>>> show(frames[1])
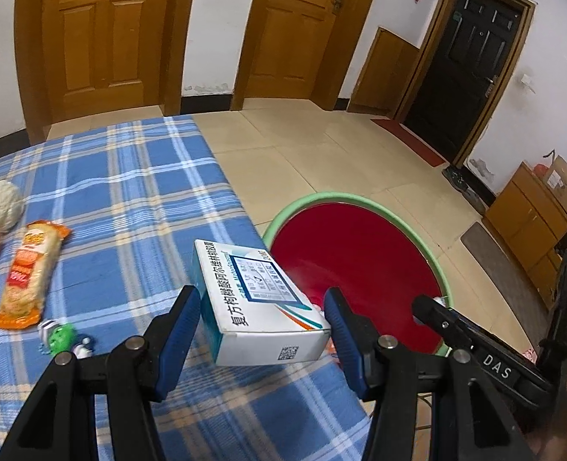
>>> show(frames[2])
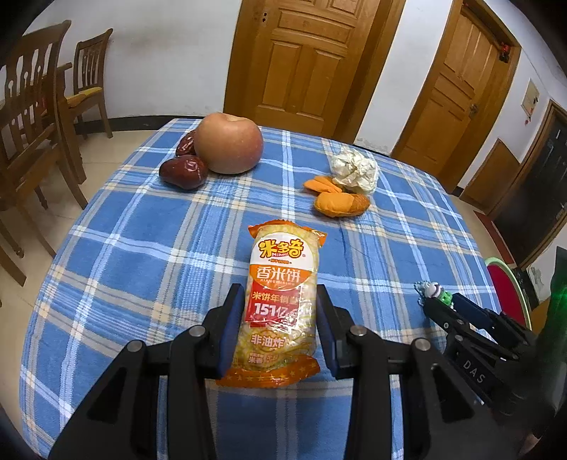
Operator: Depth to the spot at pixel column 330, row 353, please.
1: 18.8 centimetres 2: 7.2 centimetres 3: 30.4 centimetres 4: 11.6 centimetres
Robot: 2: 7.2 centimetres
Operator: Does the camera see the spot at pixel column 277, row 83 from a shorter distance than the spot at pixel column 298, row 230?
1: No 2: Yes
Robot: 1: No
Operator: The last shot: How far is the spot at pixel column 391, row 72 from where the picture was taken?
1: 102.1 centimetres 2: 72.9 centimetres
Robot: 1: 102.1 centimetres
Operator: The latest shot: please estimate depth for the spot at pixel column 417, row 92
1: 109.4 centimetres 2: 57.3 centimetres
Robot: 1: 109.4 centimetres
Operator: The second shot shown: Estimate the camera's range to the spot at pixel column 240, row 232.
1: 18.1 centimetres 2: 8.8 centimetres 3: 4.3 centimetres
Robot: 1: 18.1 centimetres
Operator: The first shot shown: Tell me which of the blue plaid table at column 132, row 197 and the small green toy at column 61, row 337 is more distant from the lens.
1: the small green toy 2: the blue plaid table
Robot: 2: the blue plaid table
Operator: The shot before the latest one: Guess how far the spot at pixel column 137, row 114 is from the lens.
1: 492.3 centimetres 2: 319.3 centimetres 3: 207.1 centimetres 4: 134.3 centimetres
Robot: 4: 134.3 centimetres
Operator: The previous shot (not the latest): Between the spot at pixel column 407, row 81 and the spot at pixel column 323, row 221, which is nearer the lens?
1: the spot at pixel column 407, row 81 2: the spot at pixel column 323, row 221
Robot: 2: the spot at pixel column 323, row 221
